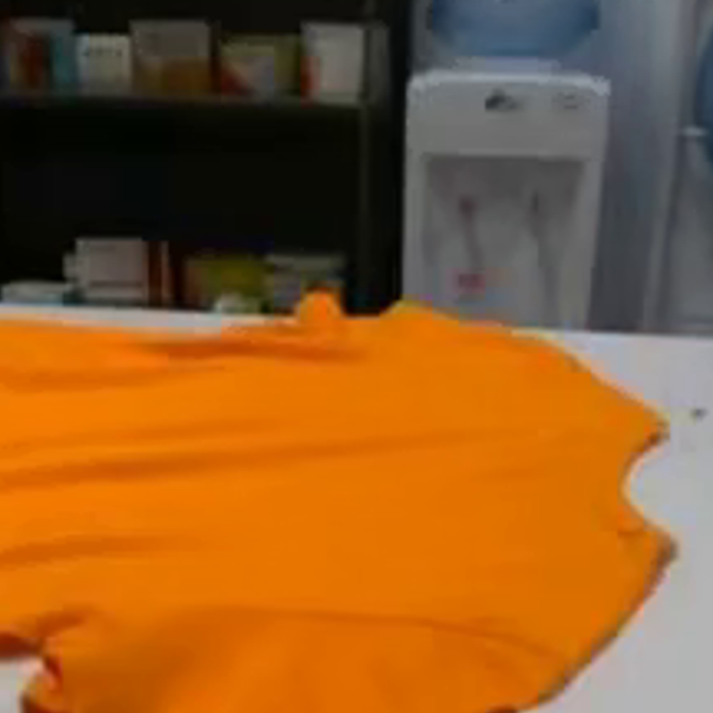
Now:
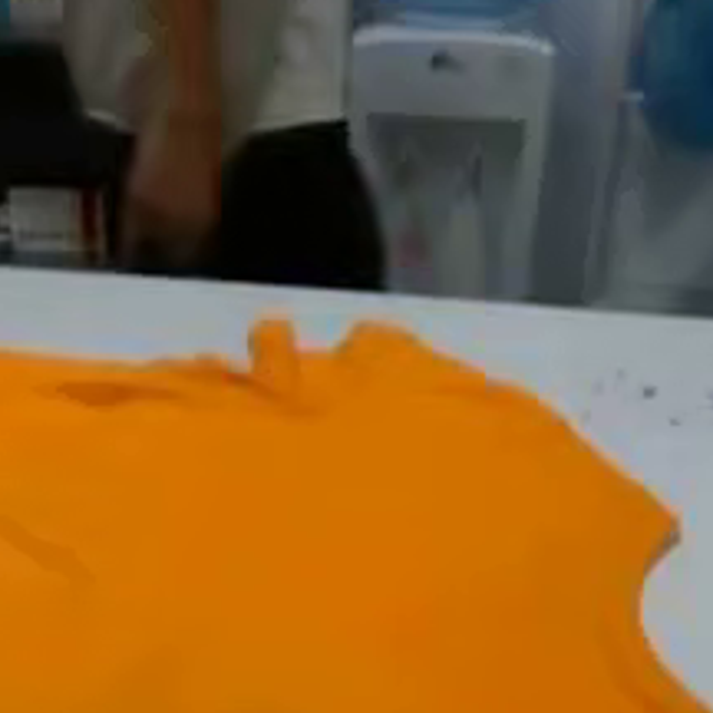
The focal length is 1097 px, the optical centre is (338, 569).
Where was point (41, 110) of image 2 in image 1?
[108, 163]
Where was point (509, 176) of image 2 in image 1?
[567, 214]
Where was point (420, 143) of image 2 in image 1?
[477, 181]
